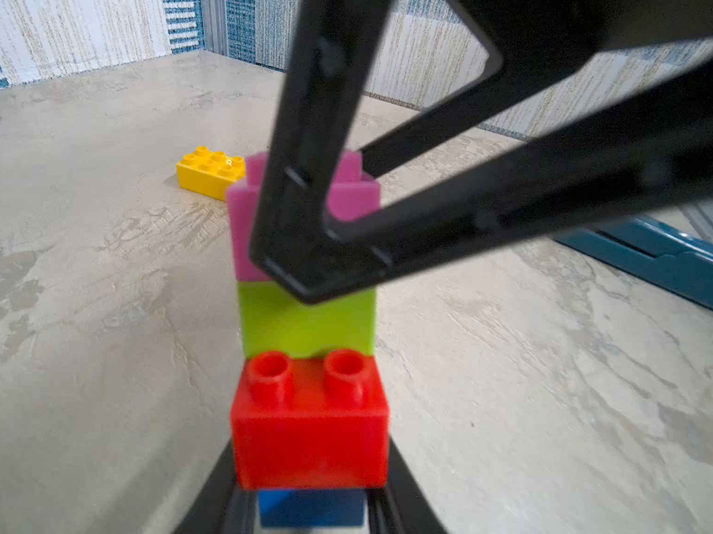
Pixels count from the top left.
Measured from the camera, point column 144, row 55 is 450mm away.
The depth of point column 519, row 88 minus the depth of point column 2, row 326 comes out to -30mm.
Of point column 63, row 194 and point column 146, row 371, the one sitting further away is point column 63, row 194.
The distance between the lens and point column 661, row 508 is 149mm.
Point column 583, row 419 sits 169mm from the camera.
